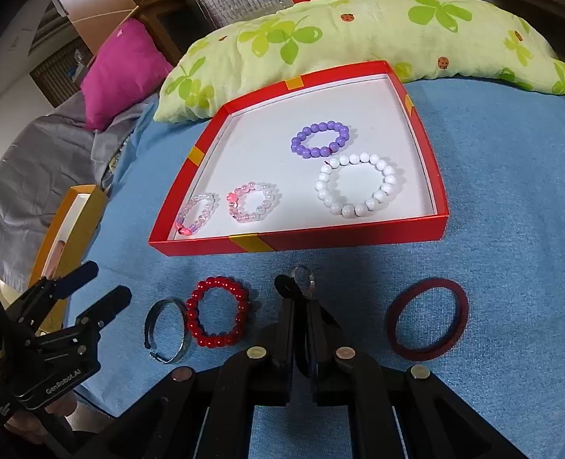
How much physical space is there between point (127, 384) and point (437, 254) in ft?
1.048

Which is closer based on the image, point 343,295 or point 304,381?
point 304,381

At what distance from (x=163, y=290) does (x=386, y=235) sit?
214 mm

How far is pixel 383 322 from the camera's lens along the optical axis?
0.425 ft

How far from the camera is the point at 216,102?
369 mm

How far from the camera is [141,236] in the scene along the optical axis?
0.983 feet

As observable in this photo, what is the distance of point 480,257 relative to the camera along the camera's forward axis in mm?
120

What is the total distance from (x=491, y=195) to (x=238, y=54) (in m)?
0.407

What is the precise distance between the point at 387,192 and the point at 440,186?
0.046 m

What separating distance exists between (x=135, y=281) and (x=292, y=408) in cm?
23.5

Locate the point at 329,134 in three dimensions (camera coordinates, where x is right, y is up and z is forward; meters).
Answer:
(0.048, 0.100, 0.236)

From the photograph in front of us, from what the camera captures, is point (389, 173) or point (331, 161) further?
point (331, 161)

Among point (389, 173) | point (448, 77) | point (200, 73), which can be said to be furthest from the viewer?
point (200, 73)

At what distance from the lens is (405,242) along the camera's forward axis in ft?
0.493

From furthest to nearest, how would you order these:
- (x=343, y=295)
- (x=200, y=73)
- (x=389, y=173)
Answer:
(x=200, y=73) → (x=389, y=173) → (x=343, y=295)

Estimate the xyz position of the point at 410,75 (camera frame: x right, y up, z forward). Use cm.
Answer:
(17.3, 21.8, 25.1)

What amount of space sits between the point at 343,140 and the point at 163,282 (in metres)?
0.233

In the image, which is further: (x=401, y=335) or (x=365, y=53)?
(x=365, y=53)

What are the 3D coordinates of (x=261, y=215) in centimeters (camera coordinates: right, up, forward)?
(-1.9, 1.2, 21.5)

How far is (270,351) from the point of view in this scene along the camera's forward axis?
0.079m

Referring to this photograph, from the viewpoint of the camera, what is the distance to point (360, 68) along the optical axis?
0.886 feet

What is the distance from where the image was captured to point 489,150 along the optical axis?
0.156 meters

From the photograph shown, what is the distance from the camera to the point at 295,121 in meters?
0.279
